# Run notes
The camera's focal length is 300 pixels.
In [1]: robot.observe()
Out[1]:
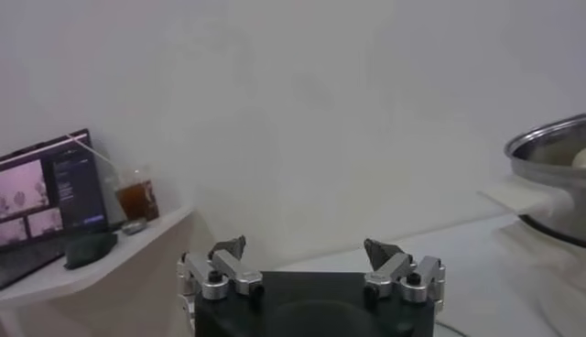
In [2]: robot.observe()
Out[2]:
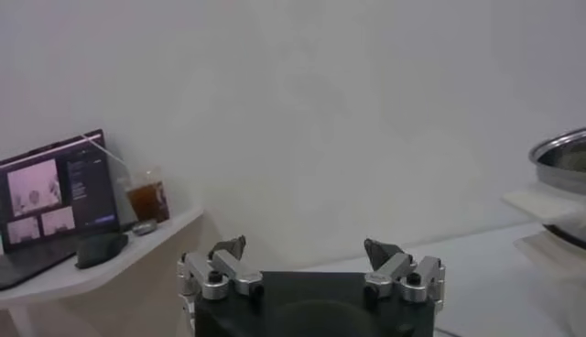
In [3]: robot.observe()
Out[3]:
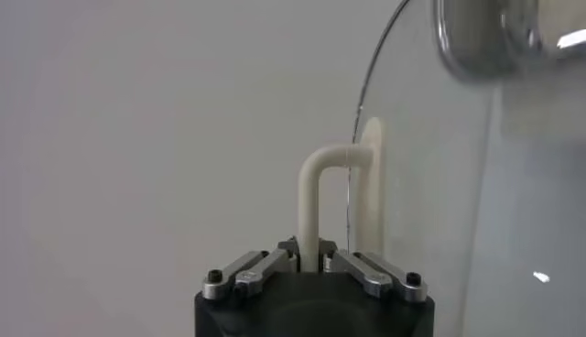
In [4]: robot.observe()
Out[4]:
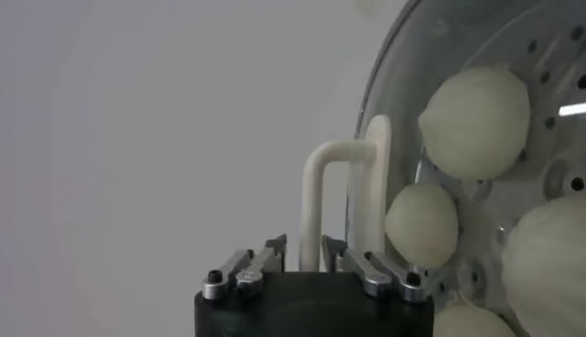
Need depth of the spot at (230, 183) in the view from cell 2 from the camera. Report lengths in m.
around 0.747 m
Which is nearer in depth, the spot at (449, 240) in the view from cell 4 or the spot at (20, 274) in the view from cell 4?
the spot at (449, 240) in the view from cell 4
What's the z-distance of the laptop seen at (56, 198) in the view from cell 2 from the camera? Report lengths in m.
around 0.786 m
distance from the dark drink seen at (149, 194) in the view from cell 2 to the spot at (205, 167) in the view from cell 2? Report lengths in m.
around 0.144 m
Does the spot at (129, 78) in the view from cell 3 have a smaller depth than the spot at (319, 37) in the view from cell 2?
yes
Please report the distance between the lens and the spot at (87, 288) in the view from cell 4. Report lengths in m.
around 0.536 m
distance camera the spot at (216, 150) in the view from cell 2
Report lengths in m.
around 0.738 m
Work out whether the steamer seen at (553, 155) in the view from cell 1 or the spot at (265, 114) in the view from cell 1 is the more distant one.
the spot at (265, 114) in the view from cell 1
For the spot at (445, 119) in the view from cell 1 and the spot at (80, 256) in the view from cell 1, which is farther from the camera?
the spot at (445, 119) in the view from cell 1
